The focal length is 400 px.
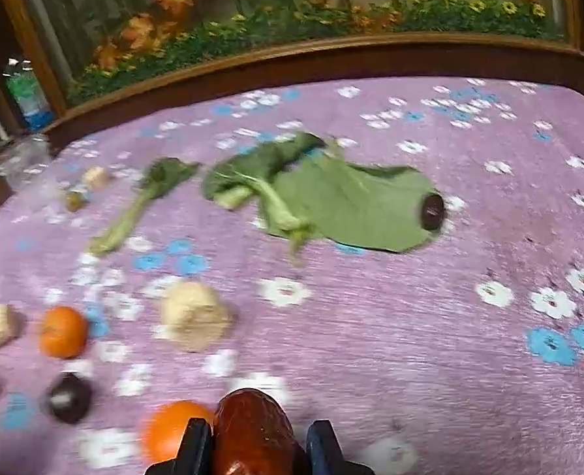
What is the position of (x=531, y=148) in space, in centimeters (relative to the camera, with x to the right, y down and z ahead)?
(22.8, -9.7, 33.1)

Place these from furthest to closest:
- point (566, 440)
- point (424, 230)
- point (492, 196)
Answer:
1. point (492, 196)
2. point (424, 230)
3. point (566, 440)

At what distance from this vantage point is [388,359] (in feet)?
0.572

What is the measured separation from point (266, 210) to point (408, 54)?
40.37 inches

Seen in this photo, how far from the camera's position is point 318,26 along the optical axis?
112.7 cm

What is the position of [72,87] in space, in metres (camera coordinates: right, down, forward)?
(-0.802, -0.620, 1.295)

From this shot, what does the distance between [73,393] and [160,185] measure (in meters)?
0.246

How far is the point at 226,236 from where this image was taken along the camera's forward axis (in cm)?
28.2

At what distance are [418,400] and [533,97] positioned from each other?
0.474m

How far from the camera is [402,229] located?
25.2 cm

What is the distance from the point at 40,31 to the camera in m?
1.137

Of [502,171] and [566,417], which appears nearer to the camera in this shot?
[566,417]

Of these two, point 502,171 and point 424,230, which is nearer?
point 424,230

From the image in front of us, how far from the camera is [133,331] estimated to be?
0.219 metres

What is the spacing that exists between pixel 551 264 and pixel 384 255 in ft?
0.348

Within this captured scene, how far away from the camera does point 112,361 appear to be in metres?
0.202

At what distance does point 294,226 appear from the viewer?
10.08 inches

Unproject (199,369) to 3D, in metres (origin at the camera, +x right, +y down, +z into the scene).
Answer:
(-0.046, 0.065, 0.187)

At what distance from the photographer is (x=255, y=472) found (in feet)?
0.291

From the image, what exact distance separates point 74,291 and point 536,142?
0.439m

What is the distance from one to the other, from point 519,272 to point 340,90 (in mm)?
383

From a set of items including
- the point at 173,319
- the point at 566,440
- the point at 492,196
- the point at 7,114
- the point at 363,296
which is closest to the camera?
the point at 566,440

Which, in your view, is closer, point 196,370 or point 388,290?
point 196,370
